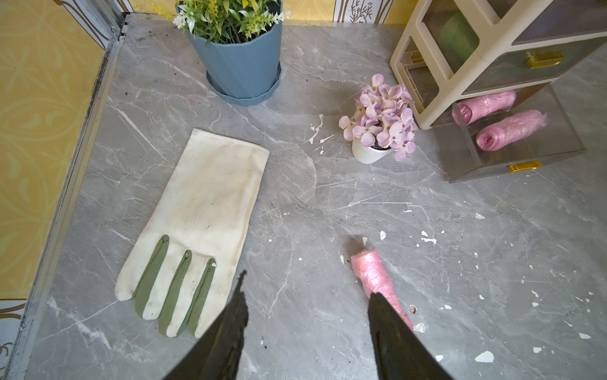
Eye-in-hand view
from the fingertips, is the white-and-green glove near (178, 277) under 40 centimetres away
Yes.

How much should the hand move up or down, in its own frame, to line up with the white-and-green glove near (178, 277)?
Down 13.4 centimetres.

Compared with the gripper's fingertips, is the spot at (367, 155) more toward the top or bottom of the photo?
Top.

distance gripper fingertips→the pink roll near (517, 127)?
Approximately 43.1 centimetres.

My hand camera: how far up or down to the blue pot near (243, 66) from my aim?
Up 9.1 centimetres.

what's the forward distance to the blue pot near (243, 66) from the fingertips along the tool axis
Approximately 26.3 centimetres.

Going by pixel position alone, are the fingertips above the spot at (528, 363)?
Yes.

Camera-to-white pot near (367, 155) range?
Approximately 32.5 centimetres.

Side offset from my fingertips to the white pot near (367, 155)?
Right 9.6 centimetres.

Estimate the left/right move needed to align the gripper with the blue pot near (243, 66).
Left 8.4 centimetres.

